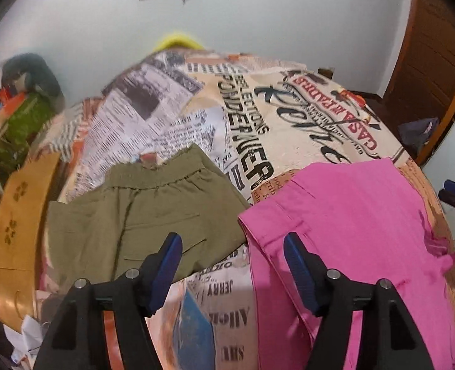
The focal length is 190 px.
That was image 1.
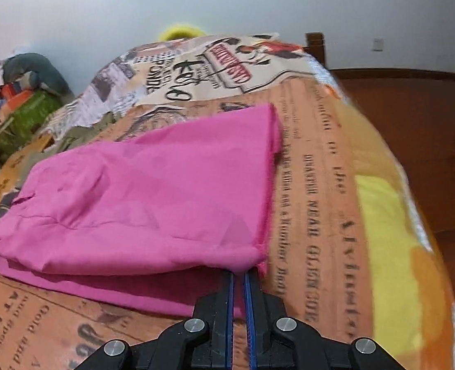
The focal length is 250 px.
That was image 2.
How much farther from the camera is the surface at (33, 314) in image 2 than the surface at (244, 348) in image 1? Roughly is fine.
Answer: 2 in
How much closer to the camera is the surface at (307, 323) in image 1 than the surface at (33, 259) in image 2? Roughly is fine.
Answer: 3 in
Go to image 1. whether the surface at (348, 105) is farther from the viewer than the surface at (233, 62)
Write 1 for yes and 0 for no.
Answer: 0
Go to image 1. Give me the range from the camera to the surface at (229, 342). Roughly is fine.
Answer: Approx. 5 in
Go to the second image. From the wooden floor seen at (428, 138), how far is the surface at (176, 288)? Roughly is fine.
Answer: Approx. 54 in
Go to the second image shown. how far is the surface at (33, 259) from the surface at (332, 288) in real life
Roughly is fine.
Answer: Approx. 10 in
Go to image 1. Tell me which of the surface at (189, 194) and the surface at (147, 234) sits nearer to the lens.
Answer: The surface at (147, 234)
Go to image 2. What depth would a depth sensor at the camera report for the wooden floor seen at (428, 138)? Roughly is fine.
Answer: Approx. 38 in
